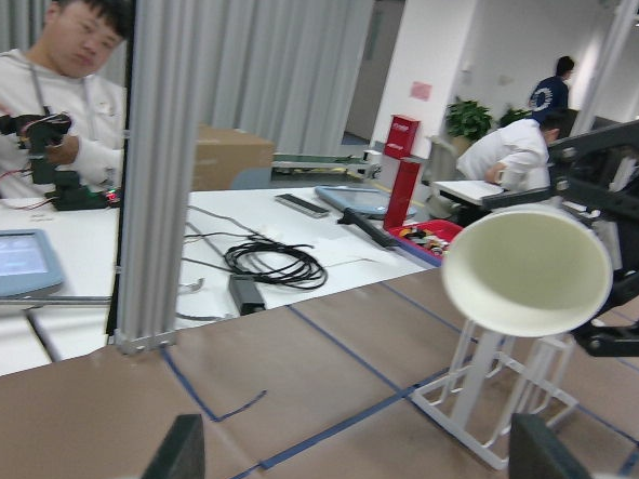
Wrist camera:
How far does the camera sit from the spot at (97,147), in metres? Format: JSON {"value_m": 1.421}
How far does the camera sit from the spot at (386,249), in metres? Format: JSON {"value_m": 1.366}
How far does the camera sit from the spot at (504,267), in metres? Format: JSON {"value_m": 0.376}
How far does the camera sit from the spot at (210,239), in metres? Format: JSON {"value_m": 1.162}
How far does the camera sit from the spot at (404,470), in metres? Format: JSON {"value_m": 0.541}
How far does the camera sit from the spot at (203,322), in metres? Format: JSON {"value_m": 0.840}
